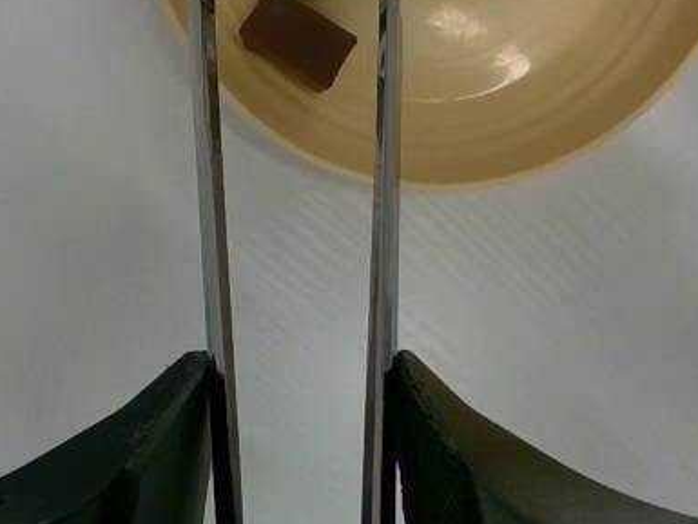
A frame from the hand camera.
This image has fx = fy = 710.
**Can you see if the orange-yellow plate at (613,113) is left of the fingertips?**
no

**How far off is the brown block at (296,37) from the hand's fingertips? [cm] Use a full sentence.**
The gap from the gripper tips to the brown block at (296,37) is around 13.7 centimetres.

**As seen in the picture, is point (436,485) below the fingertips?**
Yes.

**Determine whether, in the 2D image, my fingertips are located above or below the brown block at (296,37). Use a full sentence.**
The fingertips appear below the brown block at (296,37) in the 2D image.

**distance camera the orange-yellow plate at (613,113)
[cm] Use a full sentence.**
The distance between the lens and the orange-yellow plate at (613,113) is 23.9 centimetres.

